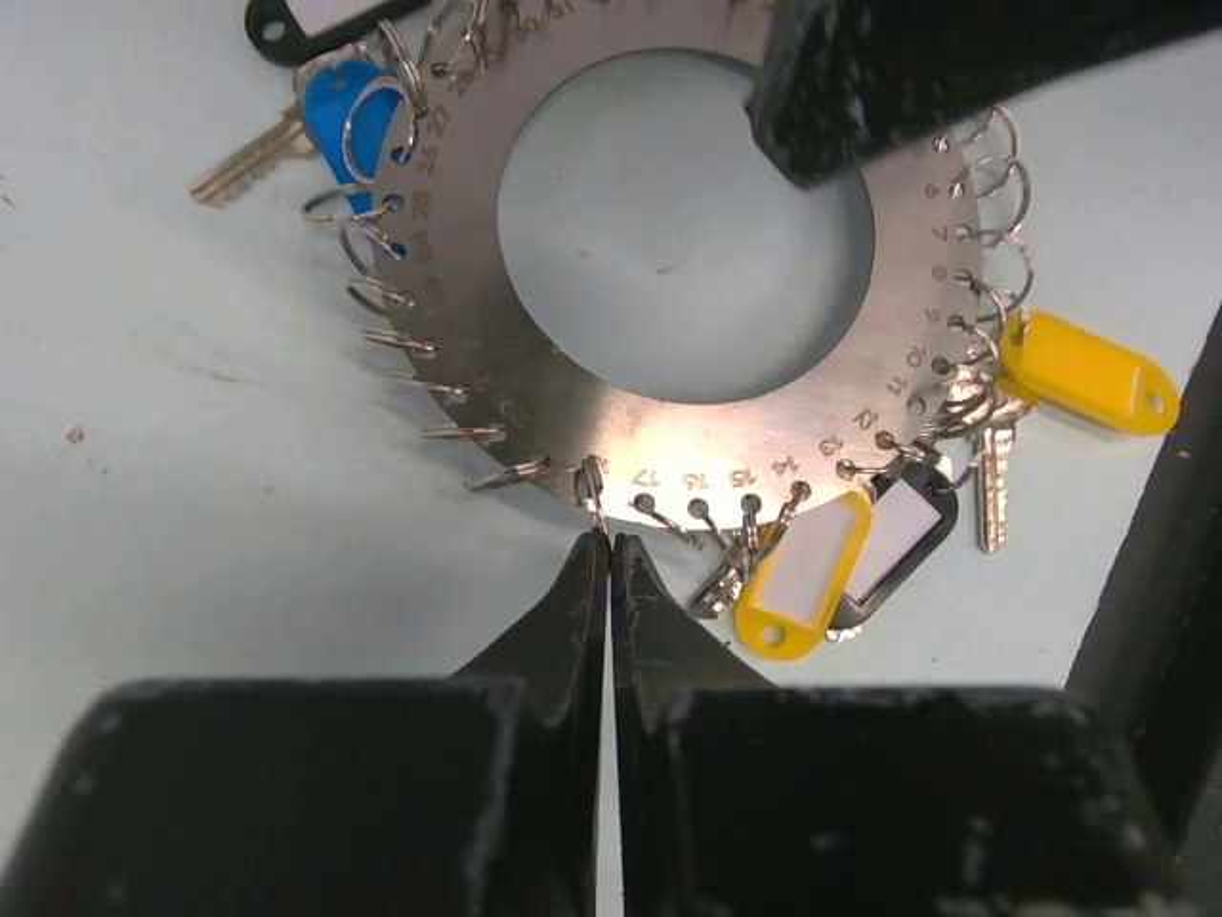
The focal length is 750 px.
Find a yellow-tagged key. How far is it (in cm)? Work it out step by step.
Location: (1058, 362)
Endpoints: (1002, 337), (1177, 413)
Size in the image = √((1177 - 1002)² + (413 - 337)²) = 191 px
Physical size ≈ 4.9 cm
Depth = focal length × physical size / size in the image = 750 × 4.9 / 191 = 19.2 cm
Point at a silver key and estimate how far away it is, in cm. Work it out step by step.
Location: (287, 142)
Endpoints: (208, 205), (304, 129)
Size in the image = √((304 - 208)² + (205 - 129)²) = 122 px
Physical size ≈ 2.9 cm
Depth = focal length × physical size / size in the image = 750 × 2.9 / 122 = 17.8 cm
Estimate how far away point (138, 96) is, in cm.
17.4
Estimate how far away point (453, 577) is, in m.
0.179
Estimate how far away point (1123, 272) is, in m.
0.191
